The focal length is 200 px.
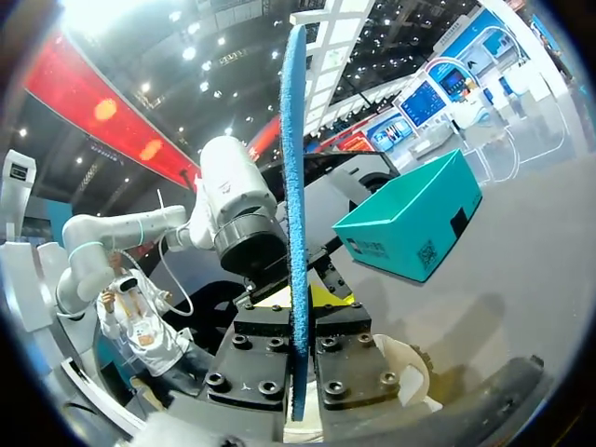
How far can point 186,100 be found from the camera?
424.6 centimetres

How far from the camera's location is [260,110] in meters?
6.190

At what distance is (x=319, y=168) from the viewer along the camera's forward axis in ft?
8.809

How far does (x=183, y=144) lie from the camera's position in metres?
5.362

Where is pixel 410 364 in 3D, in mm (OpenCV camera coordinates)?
(86, 120, 105)

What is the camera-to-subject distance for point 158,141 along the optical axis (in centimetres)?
434.4

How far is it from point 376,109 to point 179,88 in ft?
23.765

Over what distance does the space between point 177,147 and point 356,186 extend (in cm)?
647.0

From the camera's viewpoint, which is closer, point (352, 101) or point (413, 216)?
point (413, 216)

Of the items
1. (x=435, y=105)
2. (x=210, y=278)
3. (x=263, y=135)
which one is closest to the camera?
(x=210, y=278)

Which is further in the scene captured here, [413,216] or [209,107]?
[209,107]

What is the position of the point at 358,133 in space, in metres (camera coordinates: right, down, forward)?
(2.113, -3.021, 6.774)

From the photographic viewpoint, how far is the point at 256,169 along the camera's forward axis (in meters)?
0.306

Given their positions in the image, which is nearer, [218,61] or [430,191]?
[430,191]

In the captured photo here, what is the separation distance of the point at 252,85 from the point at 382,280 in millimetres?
6575

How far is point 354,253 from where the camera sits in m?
0.605

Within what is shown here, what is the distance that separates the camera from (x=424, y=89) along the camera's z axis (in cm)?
447.8

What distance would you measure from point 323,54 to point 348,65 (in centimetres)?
127.2

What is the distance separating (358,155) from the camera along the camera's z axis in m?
2.778

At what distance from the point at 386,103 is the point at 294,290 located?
8.977m

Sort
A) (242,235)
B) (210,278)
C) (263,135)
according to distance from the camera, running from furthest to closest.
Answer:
(263,135)
(210,278)
(242,235)

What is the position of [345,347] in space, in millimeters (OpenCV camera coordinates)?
(16, 51, 62)

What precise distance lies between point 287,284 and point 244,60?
623.8 centimetres
